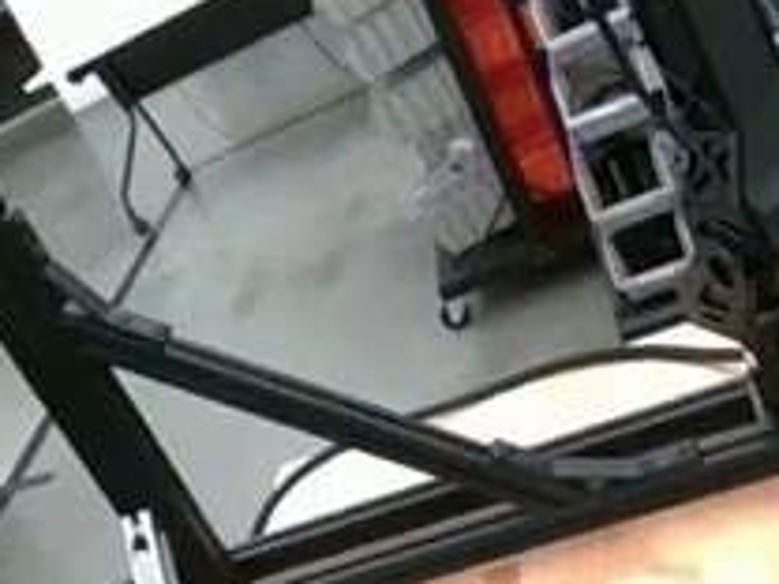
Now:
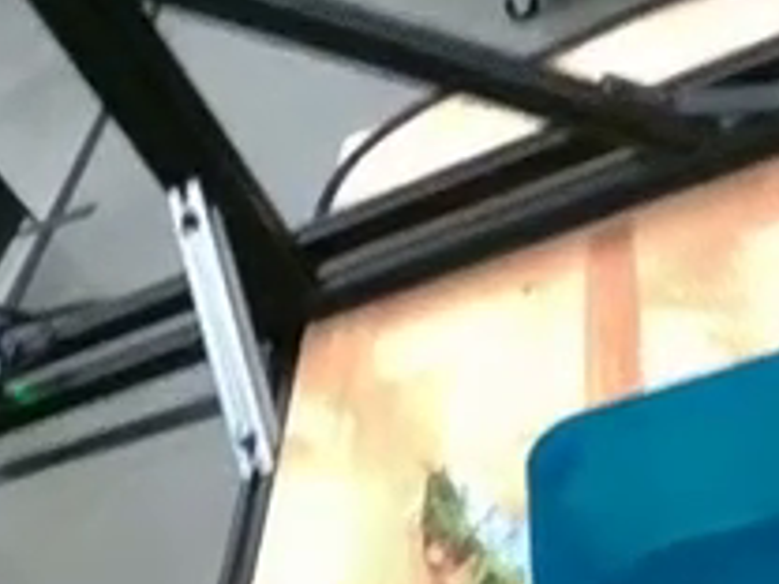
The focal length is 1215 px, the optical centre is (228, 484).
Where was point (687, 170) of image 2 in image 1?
[562, 522]
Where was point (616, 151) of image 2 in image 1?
[502, 503]
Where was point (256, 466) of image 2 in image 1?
out of view
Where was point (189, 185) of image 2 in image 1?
[140, 514]
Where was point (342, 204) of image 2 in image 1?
[274, 526]
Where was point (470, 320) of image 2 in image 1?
out of view
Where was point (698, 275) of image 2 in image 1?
out of view
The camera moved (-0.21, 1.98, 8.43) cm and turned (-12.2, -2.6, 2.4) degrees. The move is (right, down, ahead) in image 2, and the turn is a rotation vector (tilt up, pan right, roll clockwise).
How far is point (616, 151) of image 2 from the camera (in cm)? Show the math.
Same point in image 1: (502, 503)
Lens distortion: small
With the camera's turn undone = (502, 503) rotated by (12.2, 2.6, -2.4) degrees = (562, 227)
Shift in y = 227 − 151 = 76 px
Pixels from centre = 227 − 484 = -257 px
Depth = (focal length × move down − pixels from centre × move ahead) ÷ shift = (1215 × 1.98 − (-257) × 8.43) ÷ 76 = (2405.7 − (-2166.51)) ÷ 76 = 4572.21 ÷ 76 = 60.2 cm
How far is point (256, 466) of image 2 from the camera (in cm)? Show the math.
Same point in image 1: out of view, so can't triangulate
Depth ≈ 61.7 cm
